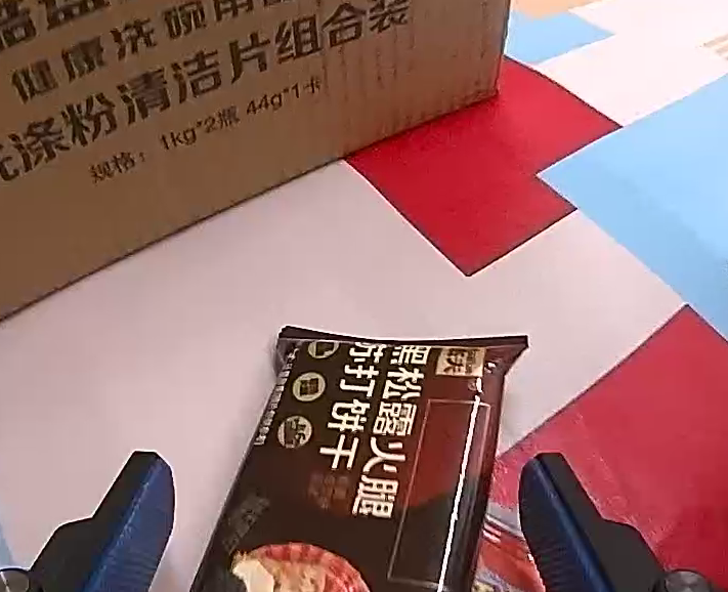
* **the dark cracker packet at pixel x=354, y=589 distance from viewpoint (centimeters):** 11
* **camera-to-brown cardboard box at pixel x=109, y=5 distance (centimeters):** 13
* **less depth (the point at x=268, y=521 vs the point at x=46, y=391):** point at x=268, y=521
* **further back: the point at x=111, y=88 or the point at x=155, y=161:** point at x=155, y=161
* **the point at x=341, y=314 camera distance (centimeters):** 17
* **measured depth of the point at x=639, y=286 (centimeters):** 17
* **measured depth of the point at x=271, y=209 (centimeters):** 20
